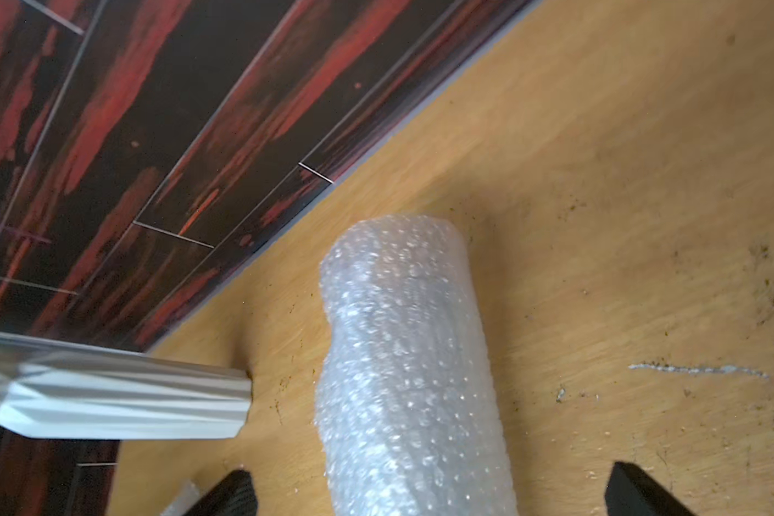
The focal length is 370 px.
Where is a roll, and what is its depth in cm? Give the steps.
Position in the image: (404, 395)
Edges: (321, 441), (497, 405)
Apparent size = √((497 − 321)² + (441 − 405)²) = 180 px
Physical size ≈ 10.9 cm
Depth = focal length × physical size / apparent size = 370 × 10.9 / 180 = 22.4 cm
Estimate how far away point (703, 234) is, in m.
0.225
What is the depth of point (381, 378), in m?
0.211
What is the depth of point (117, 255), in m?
0.576
